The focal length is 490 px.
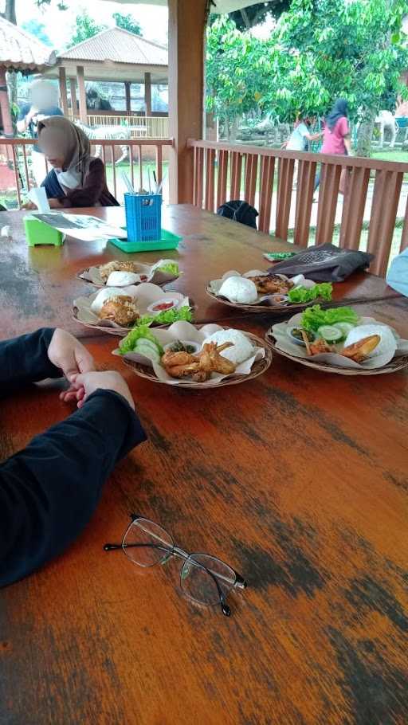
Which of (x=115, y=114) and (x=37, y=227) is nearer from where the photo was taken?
(x=37, y=227)

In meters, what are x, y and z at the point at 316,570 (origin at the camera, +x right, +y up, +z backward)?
(0.13, -0.23, -0.55)

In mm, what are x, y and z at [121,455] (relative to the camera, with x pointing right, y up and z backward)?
(-118, -133, -707)

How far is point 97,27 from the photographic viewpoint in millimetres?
15477

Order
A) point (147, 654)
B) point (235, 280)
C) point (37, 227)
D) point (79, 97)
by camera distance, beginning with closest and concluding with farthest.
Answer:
point (147, 654)
point (235, 280)
point (37, 227)
point (79, 97)

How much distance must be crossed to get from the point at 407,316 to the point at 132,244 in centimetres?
111

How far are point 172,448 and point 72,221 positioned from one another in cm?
153

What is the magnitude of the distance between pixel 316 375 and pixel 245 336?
169mm

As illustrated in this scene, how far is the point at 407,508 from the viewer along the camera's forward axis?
2.11 feet

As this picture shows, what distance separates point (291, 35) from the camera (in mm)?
8203

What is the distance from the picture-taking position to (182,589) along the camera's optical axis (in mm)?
521

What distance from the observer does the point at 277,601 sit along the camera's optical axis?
0.51m

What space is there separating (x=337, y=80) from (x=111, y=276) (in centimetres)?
835

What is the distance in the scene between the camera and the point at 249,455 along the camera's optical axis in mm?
746

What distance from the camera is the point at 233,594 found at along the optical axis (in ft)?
1.70

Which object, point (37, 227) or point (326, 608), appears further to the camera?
point (37, 227)

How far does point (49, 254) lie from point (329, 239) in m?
2.29

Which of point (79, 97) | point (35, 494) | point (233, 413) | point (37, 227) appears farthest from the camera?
point (79, 97)

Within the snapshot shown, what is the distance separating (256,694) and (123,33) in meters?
16.0

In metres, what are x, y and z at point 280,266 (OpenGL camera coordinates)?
(0.26, 0.33, -1.68)

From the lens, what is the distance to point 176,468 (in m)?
0.72

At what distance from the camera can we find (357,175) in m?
3.20

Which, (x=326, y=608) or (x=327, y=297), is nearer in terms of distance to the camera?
(x=326, y=608)
